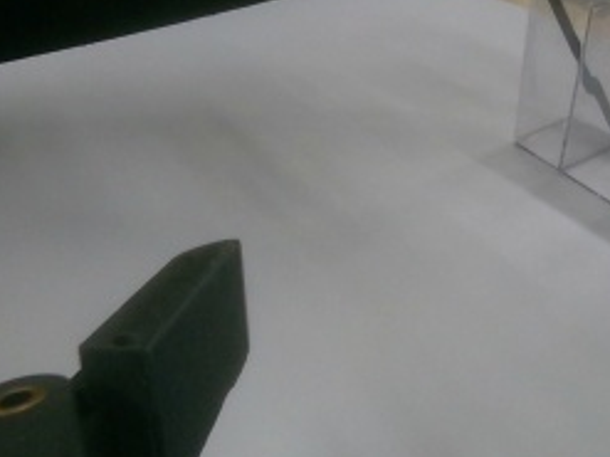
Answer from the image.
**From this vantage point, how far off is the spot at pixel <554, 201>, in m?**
0.281 m

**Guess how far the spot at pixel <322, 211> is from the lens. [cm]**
30.1 cm

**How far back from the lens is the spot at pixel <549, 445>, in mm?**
182 mm

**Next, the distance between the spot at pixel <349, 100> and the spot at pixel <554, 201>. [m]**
0.174 m

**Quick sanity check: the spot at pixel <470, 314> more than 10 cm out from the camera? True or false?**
true

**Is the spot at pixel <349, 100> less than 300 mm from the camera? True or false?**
false

